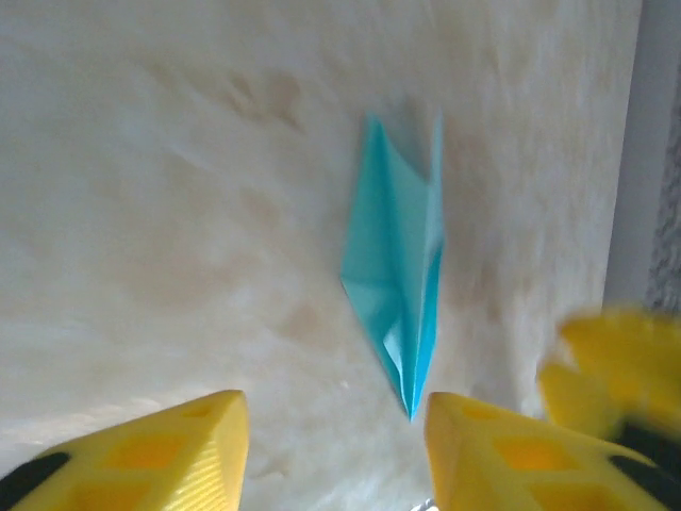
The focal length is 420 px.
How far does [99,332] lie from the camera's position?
6.32 inches

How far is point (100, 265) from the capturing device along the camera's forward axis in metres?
0.158

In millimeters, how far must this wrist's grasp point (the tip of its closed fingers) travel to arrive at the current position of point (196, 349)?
114

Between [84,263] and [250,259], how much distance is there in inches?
2.81

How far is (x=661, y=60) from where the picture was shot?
2.023 feet

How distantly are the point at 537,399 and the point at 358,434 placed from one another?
0.302 meters

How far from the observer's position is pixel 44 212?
5.68 inches

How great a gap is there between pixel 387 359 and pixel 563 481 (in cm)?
22.0

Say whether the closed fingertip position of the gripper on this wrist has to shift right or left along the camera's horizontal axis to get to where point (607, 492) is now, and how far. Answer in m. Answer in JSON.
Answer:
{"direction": "right", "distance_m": 0.037}

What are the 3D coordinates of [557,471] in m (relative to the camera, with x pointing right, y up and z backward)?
(0.033, -0.032, -0.062)

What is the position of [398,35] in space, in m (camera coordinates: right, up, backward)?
(0.040, 0.136, -0.254)

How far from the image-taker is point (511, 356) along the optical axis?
16.27 inches

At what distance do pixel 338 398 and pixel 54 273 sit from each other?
16.8 cm

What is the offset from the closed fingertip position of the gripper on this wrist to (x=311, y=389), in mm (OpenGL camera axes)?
(-14, -40, -145)

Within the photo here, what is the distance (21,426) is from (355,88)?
217mm

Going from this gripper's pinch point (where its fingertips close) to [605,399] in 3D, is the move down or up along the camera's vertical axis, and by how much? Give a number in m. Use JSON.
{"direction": "down", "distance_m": 0.020}

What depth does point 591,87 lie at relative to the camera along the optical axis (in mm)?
479

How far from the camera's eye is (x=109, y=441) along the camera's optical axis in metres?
0.069

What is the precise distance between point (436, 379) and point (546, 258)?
211 mm

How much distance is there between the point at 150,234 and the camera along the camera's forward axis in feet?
0.556

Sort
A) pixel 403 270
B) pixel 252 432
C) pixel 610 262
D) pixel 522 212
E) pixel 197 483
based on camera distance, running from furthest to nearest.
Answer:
pixel 610 262 > pixel 522 212 > pixel 403 270 > pixel 252 432 > pixel 197 483

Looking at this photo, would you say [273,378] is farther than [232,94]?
Yes

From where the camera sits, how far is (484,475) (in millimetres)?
62

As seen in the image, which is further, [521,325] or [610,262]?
[610,262]

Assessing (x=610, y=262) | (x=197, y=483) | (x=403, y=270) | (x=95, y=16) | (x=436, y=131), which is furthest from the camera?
(x=610, y=262)

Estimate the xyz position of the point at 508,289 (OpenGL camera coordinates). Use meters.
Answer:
(0.164, -0.028, -0.391)

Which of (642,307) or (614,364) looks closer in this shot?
(614,364)
